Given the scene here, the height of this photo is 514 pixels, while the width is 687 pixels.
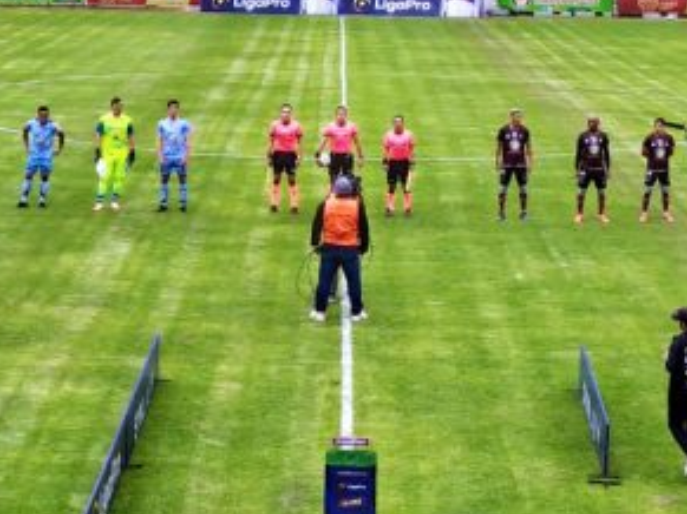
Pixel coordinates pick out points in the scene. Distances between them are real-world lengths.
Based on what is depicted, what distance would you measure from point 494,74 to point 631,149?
48.3 feet

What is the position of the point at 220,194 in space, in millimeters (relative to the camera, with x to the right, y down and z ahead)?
(-2122, -1083, 29642)

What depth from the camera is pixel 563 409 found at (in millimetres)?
17645

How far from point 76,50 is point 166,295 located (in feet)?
109

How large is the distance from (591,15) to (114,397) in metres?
58.8

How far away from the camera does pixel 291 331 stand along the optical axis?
20.6m

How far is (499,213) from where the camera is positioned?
92.2ft

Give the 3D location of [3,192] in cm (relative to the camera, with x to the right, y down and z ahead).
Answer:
(-583, -111, 2935)

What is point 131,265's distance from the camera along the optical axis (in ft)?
78.9

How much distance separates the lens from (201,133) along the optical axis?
120ft

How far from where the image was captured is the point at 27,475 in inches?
604

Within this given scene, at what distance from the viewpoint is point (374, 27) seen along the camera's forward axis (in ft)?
220

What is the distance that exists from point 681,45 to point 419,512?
4796cm

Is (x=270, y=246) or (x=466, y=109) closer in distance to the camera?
(x=270, y=246)

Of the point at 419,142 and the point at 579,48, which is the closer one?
the point at 419,142

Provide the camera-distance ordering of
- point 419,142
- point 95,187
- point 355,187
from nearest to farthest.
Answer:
point 355,187, point 95,187, point 419,142

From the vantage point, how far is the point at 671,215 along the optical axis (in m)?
28.8

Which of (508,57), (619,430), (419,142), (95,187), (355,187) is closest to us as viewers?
(619,430)

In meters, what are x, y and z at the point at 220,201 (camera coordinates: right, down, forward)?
(-2.08, -0.94, 29.01)

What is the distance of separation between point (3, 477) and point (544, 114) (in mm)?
27828

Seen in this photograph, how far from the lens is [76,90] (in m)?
43.6

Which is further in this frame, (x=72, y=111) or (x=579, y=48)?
(x=579, y=48)

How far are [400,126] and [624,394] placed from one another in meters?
10.6
